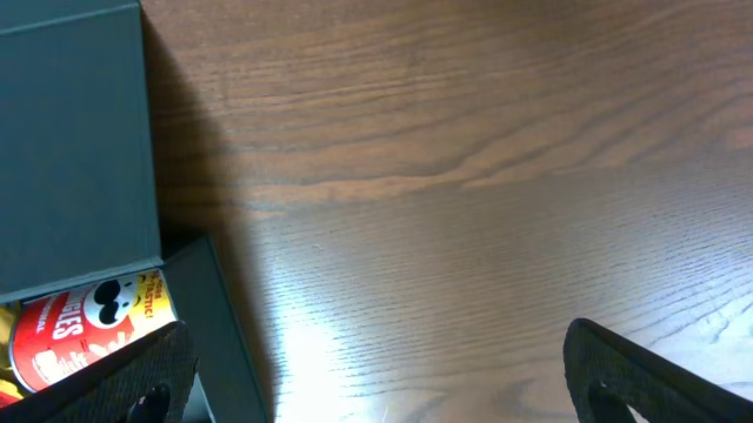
I need to center on the red chip can. Shift left or right?
Left
After a 20 centimeters push forward along its pointing axis, is the end effector still shy of the red chip can?
No
